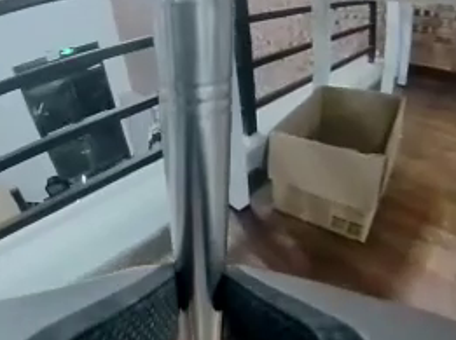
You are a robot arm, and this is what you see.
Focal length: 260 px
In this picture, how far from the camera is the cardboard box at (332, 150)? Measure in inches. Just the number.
21.6

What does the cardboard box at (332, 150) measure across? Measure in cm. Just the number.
29.1

